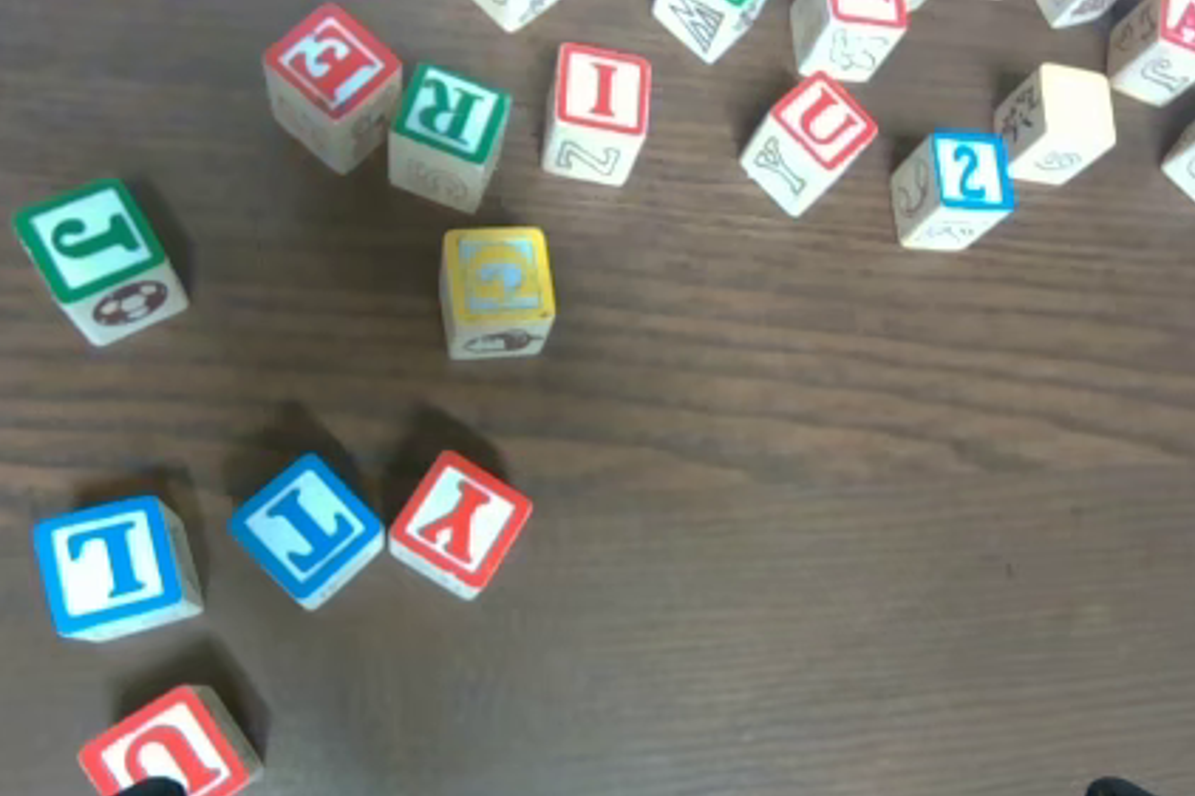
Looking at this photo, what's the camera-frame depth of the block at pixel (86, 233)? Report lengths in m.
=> About 0.247 m
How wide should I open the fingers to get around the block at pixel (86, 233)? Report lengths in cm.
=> About 3.0 cm
